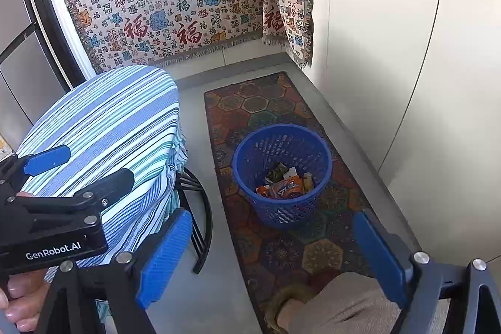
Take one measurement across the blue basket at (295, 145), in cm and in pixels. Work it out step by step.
Actual span ≈ 25.8 cm
Opposite edges: (247, 197), (327, 144)
Span in pixels = √((327 − 247)² + (197 − 144)²) = 96 px
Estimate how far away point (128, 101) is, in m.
0.480
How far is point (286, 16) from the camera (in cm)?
89.6
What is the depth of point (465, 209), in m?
0.373
